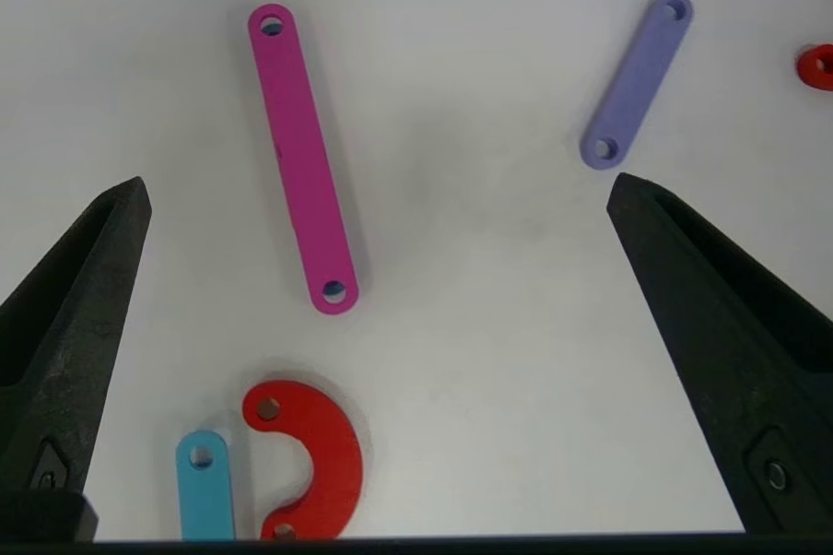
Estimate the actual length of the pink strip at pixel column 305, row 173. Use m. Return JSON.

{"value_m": 0.131}

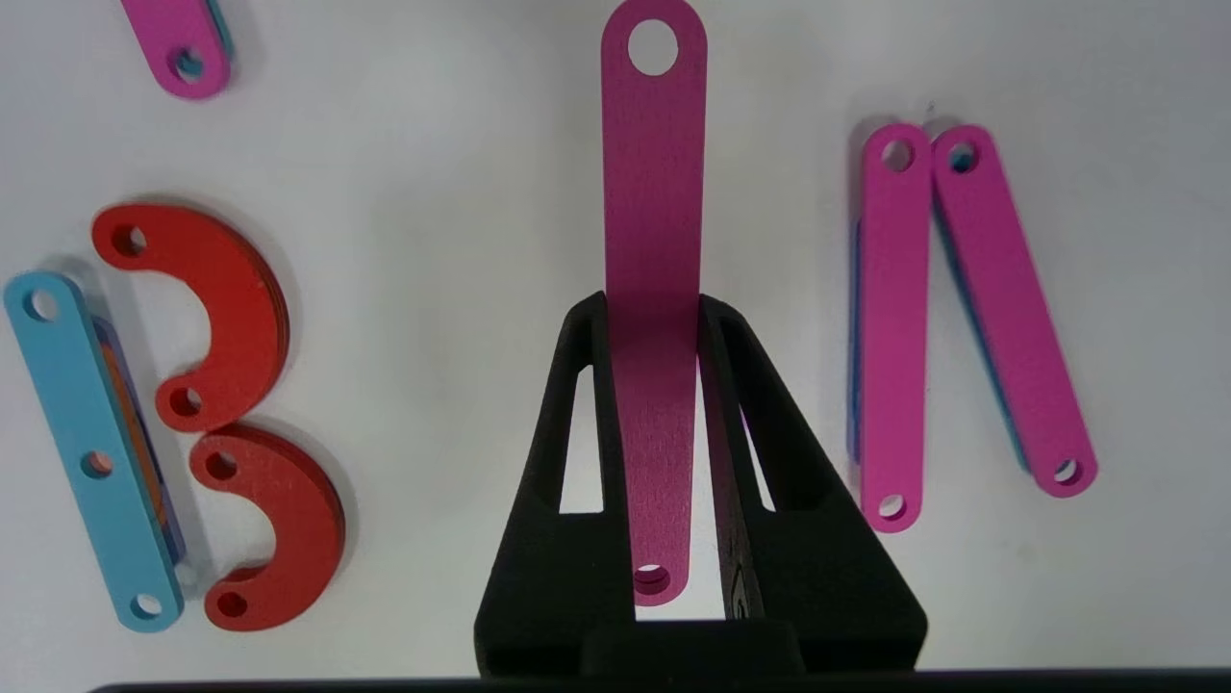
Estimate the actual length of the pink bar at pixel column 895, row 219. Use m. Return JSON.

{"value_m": 0.130}

